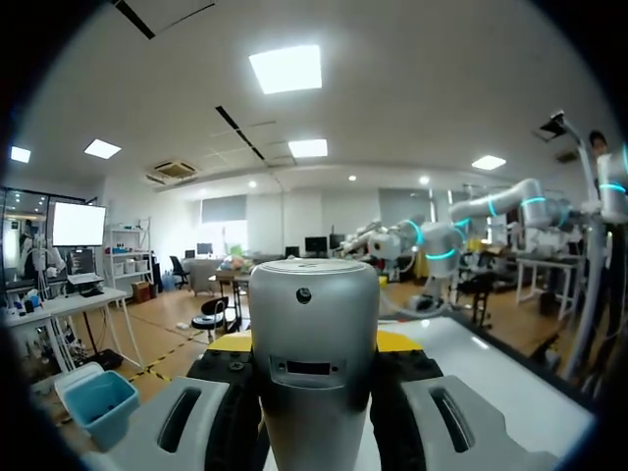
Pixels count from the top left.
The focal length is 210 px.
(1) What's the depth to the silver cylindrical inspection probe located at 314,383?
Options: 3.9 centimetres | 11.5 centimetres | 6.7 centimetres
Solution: 6.7 centimetres
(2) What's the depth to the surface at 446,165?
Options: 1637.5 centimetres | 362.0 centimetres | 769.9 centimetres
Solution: 362.0 centimetres
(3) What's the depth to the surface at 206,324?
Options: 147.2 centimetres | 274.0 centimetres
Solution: 147.2 centimetres
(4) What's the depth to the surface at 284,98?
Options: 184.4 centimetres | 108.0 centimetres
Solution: 184.4 centimetres
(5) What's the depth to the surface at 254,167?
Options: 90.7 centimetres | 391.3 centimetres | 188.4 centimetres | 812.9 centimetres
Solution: 391.3 centimetres
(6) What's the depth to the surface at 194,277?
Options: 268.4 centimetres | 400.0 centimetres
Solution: 400.0 centimetres
